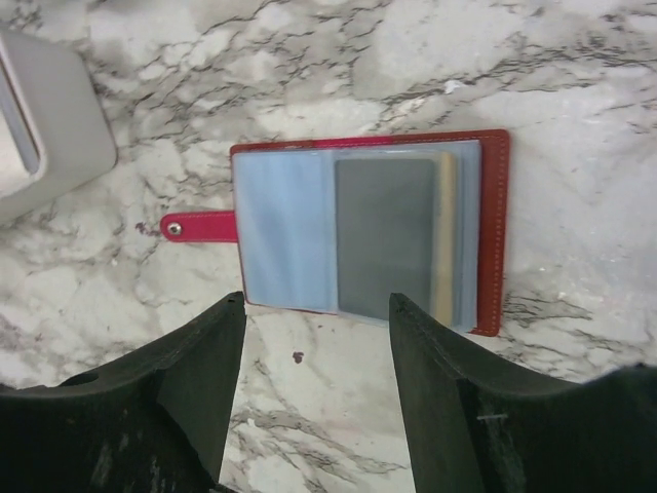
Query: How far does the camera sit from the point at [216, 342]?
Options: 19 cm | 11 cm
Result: 11 cm
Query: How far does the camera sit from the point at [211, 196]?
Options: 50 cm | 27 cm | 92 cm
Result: 27 cm
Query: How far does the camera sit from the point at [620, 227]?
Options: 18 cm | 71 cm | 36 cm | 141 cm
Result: 18 cm
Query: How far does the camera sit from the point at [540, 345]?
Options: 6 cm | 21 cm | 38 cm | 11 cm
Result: 21 cm
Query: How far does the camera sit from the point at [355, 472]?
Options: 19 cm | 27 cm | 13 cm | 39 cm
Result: 27 cm
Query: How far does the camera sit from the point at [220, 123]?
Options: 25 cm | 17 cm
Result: 25 cm
